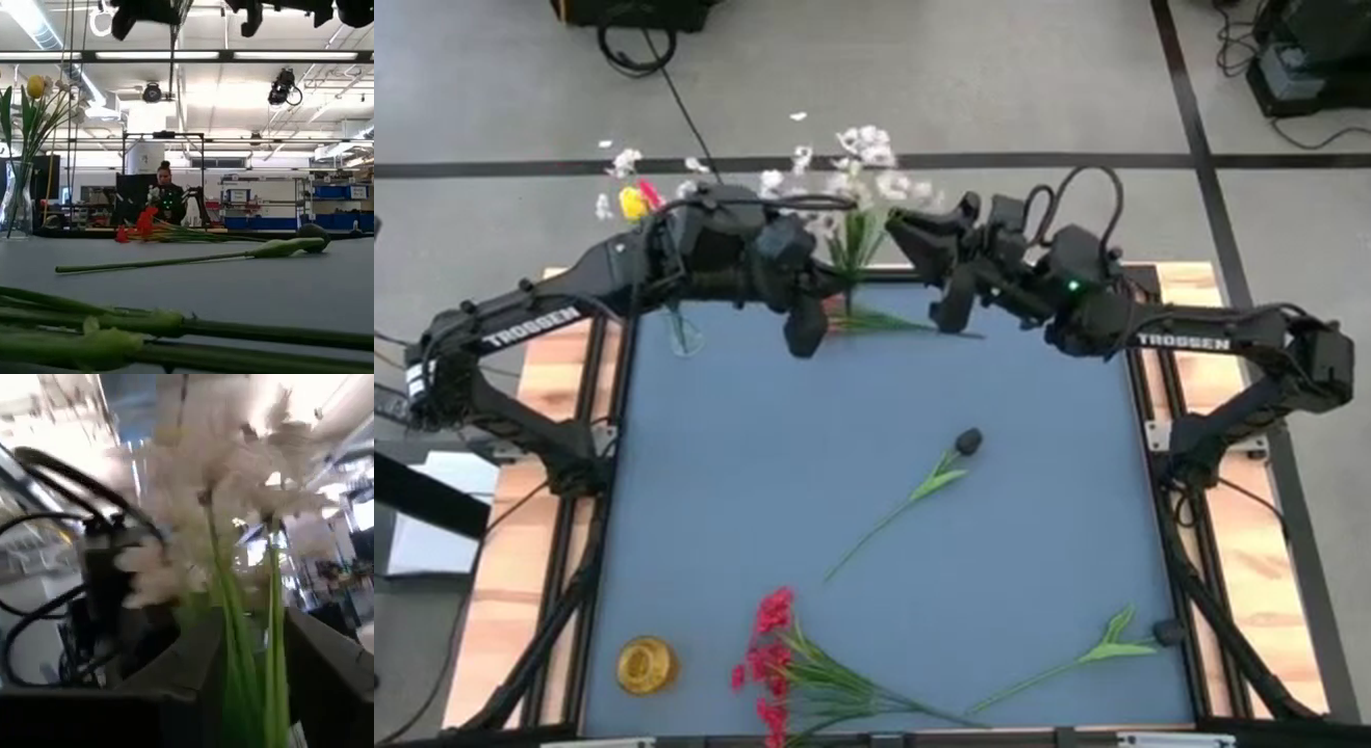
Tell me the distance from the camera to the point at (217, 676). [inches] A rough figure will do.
3 in
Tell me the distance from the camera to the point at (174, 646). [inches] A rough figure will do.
3 in
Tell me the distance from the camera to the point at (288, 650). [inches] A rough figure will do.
4 in
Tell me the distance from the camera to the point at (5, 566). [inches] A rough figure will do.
210 in
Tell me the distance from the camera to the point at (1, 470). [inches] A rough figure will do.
82 in
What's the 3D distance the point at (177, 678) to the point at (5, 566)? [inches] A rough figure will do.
233 in
